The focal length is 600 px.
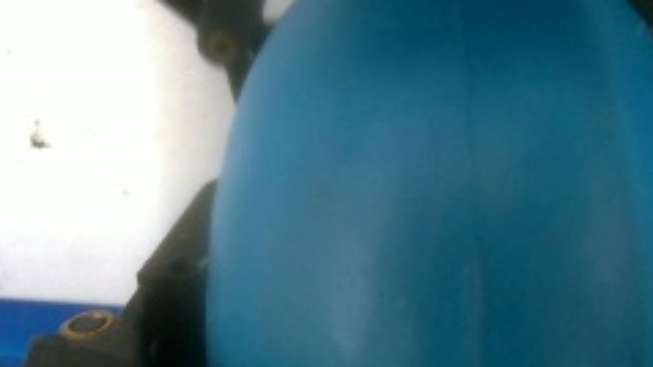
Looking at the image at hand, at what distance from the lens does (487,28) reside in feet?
0.218

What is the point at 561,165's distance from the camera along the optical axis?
59 millimetres

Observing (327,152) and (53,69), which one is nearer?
(327,152)

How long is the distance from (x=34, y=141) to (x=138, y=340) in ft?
0.741

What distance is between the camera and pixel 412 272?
60mm

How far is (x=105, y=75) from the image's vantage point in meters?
0.252

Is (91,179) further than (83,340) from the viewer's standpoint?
Yes

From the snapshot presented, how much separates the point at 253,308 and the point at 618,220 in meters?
0.040

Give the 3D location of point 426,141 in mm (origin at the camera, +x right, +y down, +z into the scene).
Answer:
(11, -4, 62)

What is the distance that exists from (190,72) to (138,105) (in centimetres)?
2.8

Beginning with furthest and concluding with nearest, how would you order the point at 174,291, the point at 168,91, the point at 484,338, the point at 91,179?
the point at 91,179, the point at 168,91, the point at 174,291, the point at 484,338

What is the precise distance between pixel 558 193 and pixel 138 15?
21.7cm

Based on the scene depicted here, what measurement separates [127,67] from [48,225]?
3.62 inches

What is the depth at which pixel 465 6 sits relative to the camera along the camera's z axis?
6.8cm

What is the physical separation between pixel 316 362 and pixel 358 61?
0.110 ft

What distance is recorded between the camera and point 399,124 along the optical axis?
0.063 metres

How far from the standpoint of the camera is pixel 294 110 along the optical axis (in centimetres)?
6.8

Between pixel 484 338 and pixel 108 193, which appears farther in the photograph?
pixel 108 193

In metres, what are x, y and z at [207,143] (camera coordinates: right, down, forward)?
(-0.051, -0.017, 0.259)

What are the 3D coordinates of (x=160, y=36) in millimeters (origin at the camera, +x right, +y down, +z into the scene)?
(-66, -59, 242)

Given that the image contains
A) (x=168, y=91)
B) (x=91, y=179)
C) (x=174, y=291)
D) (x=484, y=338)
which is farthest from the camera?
(x=91, y=179)

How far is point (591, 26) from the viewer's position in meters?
0.067

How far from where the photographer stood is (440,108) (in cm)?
6.3
